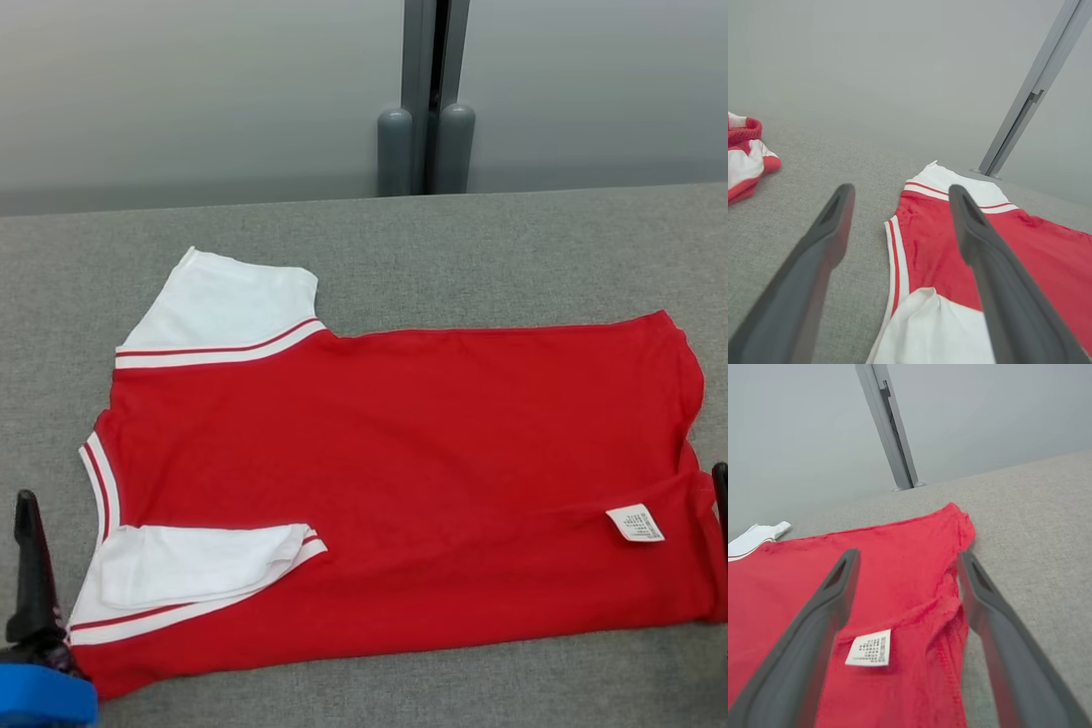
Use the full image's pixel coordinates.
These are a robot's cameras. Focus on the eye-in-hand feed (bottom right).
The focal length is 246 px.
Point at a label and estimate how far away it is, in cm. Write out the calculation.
Pixel: (869, 648)
Endpoints: (850, 646), (890, 648)
Apparent size = sqrt((890 - 850)^2 + (648 - 646)^2) = 40 px
Actual size ≈ 2.6 cm
Distance from the camera = focal length * actual size / apparent size = 246 * 2.6 / 40 = 16.0 cm
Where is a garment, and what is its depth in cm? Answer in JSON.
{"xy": [756, 601], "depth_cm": 25.6}
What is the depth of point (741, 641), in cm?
22.1
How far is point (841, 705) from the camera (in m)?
0.151
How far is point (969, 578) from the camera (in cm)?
9.0
